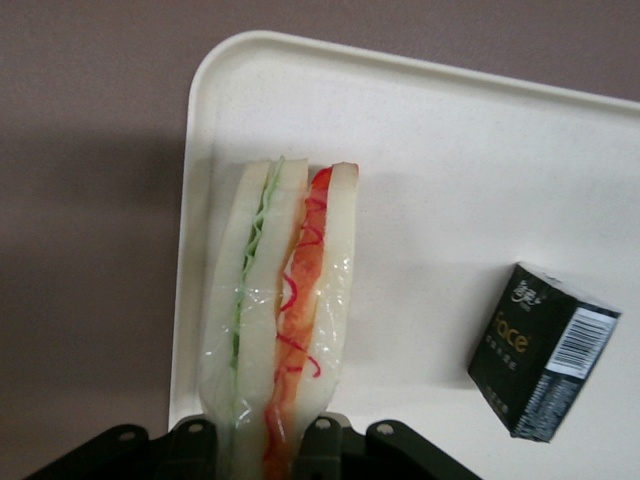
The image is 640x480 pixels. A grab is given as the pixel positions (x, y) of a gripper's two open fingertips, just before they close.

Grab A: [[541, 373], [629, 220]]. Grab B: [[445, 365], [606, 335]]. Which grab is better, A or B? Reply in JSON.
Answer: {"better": "B", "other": "finger_hits_object"}

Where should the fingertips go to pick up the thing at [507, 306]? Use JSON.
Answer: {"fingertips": [[491, 413], [573, 271]]}

